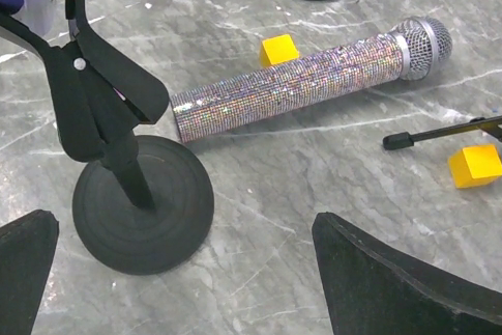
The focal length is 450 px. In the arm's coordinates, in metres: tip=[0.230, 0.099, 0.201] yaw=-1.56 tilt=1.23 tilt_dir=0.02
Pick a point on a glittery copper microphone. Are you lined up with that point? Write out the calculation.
Glittery copper microphone: at (405, 53)
Where the gripper would land, going straight down: (200, 284)
Offset right in the picture ≈ 0.161 m
Offset up in the picture ≈ 0.171 m
Picture right, in the arm's axes = (cos(yaw), sin(yaw)) = (cos(-1.56), sin(-1.56)) = (0.011, -1.000)
Picture up, in the arm's axes = (-sin(yaw), cos(yaw)) = (1.000, 0.011)
Move = offset right · picture right + offset up · picture up = 0.161 · (0.011, -1.000) + 0.171 · (1.000, 0.011) = (0.173, -0.159) m
New position = tip + move = (0.230, 0.099) + (0.173, -0.159) = (0.403, -0.060) m
Length of the move = √(0.173² + (-0.159)²) = 0.235 m
Lined up (within 0.02 m)? 0.235 ≥ 0.02, so no
